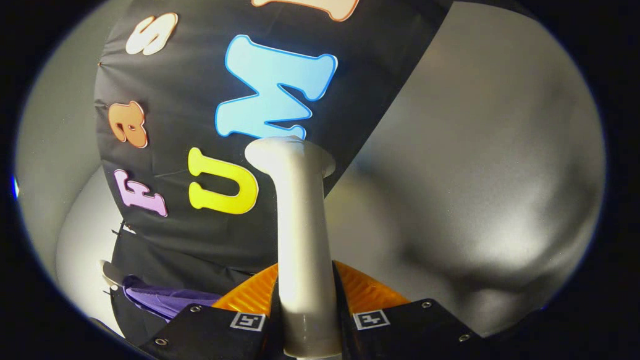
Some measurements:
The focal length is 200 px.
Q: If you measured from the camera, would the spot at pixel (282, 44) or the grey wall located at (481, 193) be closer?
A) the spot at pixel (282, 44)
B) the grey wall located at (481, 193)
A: B
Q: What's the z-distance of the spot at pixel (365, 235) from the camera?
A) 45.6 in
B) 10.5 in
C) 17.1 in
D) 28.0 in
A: B
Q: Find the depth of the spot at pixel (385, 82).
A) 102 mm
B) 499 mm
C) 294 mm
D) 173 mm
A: B
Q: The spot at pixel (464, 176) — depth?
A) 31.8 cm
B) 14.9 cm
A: B
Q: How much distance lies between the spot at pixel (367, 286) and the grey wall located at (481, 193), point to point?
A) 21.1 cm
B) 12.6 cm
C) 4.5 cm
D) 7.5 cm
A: B
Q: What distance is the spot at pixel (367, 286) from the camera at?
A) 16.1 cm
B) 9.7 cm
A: B
